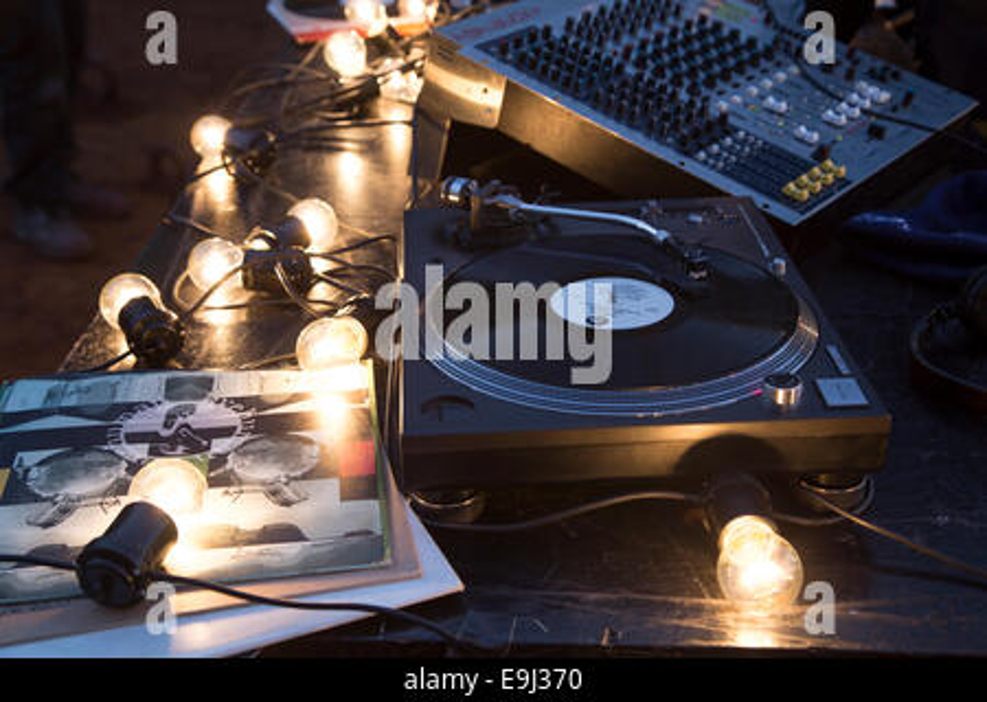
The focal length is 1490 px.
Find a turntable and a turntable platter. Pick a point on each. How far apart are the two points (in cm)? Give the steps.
Turntable: pixel (659, 330), depth ≈ 127.2 cm
Turntable platter: pixel (639, 319), depth ≈ 128.5 cm
Gap in the image plane ≈ 1.8 cm
Depth gap = 128.5 - 127.2 = 1.3 cm
Distance = sqrt(gap in the image plane^2 + depth gap^2) = sqrt(1.8^2 + 1.3^2) = 2.2 cm
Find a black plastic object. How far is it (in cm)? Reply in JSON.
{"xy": [126, 556], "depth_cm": 113.2}
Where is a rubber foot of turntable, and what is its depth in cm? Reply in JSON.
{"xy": [450, 505], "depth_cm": 123.2}
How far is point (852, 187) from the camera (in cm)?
157.6
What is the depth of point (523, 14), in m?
1.777
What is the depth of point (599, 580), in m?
1.194
